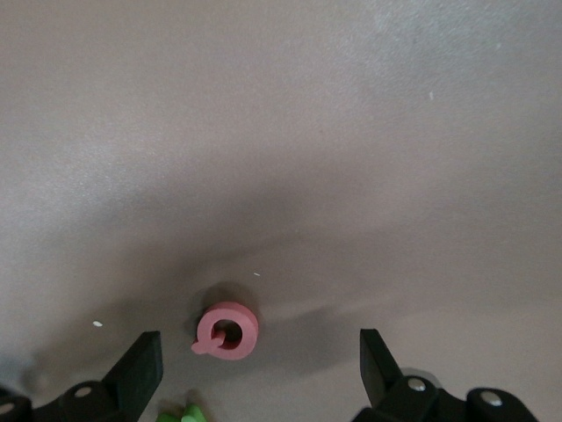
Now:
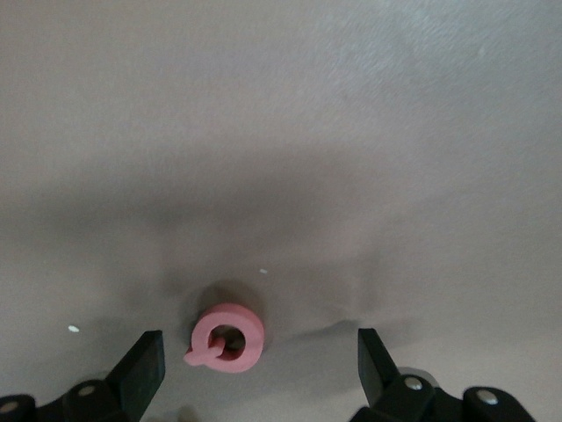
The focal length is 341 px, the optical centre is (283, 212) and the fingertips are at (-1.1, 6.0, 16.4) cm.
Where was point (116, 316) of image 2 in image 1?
[133, 312]
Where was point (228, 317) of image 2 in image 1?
[228, 313]
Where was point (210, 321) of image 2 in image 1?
[212, 316]
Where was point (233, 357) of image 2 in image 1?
[232, 346]
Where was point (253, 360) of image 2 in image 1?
[249, 349]
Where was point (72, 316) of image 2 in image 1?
[96, 313]
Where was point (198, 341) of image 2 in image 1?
[202, 333]
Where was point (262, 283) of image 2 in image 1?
[257, 283]
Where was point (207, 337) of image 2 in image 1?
[210, 329]
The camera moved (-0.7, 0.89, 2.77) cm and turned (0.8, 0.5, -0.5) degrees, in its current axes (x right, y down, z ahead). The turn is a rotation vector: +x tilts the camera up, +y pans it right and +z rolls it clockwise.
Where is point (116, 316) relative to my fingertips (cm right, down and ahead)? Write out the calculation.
Same point in image 1: (133, 312)
Lens distortion: small
With the camera's turn undone = (133, 312) rotated by (-0.8, -0.5, 0.5) degrees = (128, 316)
Parallax in x = 128 - 116 = 12 px
Pixels from centre = 128 - 283 = -155 px
Depth = (focal length · move right - pixels from centre · move ahead) / parallax = (341 · (-0.7) - (-155) · 2.77) / 12 = (-238.7 - (-429.35)) / 12 = 190.65 / 12 = 15.9 cm
Right of the camera = (x - centre x) · depth / focal length = (116 - 283) · 15.9 / 341 = -7.8 cm
Down from the camera = (y - centre y) · depth / focal length = (316 - 212) · 15.9 / 341 = 4.8 cm
From the fingertips = (right, down, depth) - fingertips = (-7.8, 4.8, 15.9) - (-1.1, 6.0, 16.4) = (-6.7, -1.2, -0.5) cm
Would the fingertips close on that exact spot? no
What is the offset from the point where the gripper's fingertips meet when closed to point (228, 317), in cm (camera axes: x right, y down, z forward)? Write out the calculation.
Same point in image 1: (228, 313)
Lens distortion: small
With the camera's turn undone = (228, 313) rotated by (-0.8, -0.5, 0.5) degrees = (224, 318)
Parallax in x = 224 - 228 = -4 px, too small to triangulate
Depth ≈ 14.9 cm
Right of the camera = (x - centre x) · depth / focal length = (228 - 283) · 14.9 / 341 = -2.4 cm
Down from the camera = (y - centre y) · depth / focal length = (317 - 212) · 14.9 / 341 = 4.6 cm
From the fingertips = (right, down, depth) - fingertips = (-2.4, 4.6, 14.9) - (-1.1, 6.0, 16.4) = (-1.3, -1.4, -1.5) cm
Would the fingertips close on that exact spot? maybe
